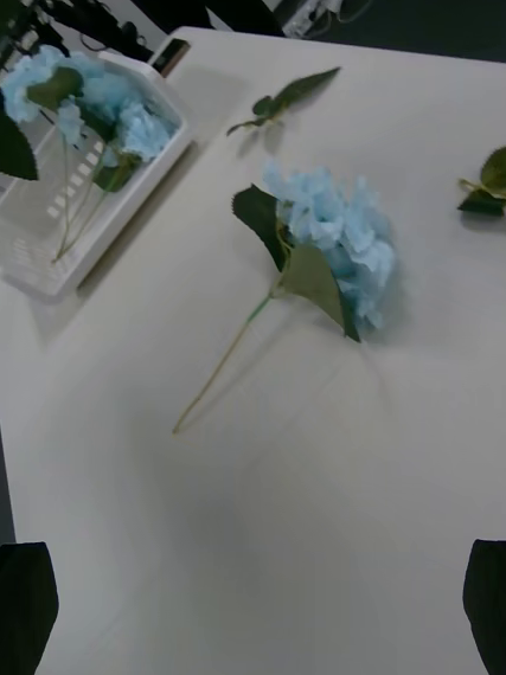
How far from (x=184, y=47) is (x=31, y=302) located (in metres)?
0.562

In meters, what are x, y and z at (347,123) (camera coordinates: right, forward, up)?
(0.103, 0.498, 0.232)

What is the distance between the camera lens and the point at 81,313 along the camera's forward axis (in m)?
0.700

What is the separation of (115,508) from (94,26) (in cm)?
103.0

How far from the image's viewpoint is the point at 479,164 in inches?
14.86

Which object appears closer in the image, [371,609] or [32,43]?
[371,609]

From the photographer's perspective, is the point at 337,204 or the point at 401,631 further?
the point at 337,204

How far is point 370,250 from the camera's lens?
366 mm

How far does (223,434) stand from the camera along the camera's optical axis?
0.431 meters

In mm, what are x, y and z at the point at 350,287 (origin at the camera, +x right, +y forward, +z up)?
(78, 373, 41)

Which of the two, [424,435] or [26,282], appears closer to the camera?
[424,435]

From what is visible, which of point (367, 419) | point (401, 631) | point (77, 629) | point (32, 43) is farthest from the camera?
point (32, 43)

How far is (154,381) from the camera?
0.524 metres

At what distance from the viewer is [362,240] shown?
1.199ft

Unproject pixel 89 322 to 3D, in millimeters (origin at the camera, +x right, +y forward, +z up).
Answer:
(-236, 670, 22)

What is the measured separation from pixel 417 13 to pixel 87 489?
1.952 m

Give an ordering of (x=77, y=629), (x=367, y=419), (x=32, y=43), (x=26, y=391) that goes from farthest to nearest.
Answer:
(x=32, y=43) > (x=26, y=391) > (x=77, y=629) > (x=367, y=419)

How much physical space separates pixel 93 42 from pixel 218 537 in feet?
3.860

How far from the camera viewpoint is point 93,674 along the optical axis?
414 mm

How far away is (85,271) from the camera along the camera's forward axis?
695 mm

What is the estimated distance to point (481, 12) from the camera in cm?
147.7

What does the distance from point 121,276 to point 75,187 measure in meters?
0.306

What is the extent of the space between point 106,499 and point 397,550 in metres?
0.317
